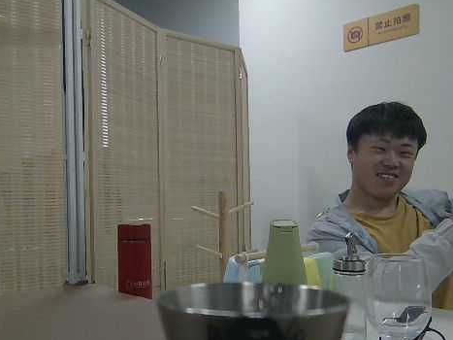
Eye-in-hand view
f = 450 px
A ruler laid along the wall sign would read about 0.39 meters.
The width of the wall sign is 0.15 meters.
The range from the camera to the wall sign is 2.29 meters.
